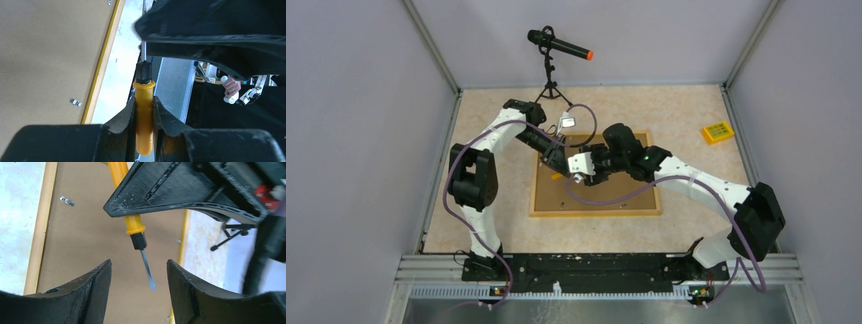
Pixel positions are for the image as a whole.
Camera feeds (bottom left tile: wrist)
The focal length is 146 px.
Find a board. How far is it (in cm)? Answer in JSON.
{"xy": [87, 236], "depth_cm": 27.1}
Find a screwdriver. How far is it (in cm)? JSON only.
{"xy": [134, 223], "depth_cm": 12.8}
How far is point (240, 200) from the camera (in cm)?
10.5
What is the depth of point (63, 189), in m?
0.245
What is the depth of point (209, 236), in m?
0.479
